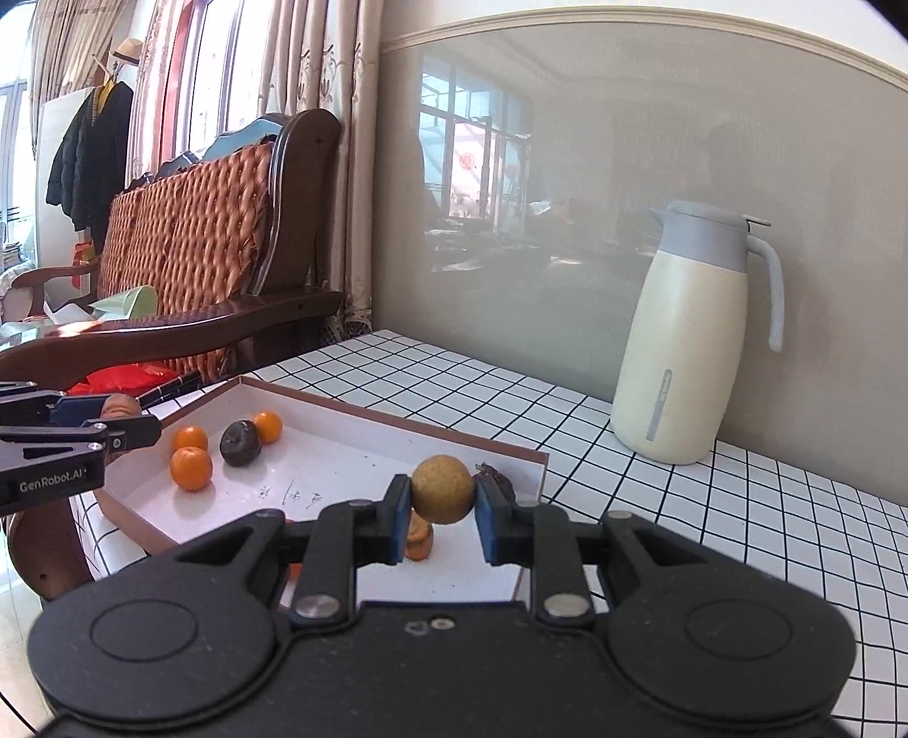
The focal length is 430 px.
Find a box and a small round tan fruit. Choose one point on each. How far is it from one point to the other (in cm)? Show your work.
Box: at (335, 452), depth ≈ 39.5 cm
Small round tan fruit: at (440, 482), depth ≈ 13.3 cm
Offset in the image plane ≈ 10.7 cm
Depth offset = 39.5 - 13.3 = 26.2 cm
Total distance = √(offset in the image plane² + depth offset²) = √(10.7² + 26.2²) = 28.3 cm
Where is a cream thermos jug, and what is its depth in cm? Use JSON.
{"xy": [685, 342], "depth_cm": 36.6}
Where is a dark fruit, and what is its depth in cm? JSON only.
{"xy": [241, 444], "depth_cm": 35.1}
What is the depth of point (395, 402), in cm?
50.6
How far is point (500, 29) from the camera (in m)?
0.486
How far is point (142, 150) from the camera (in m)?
1.340
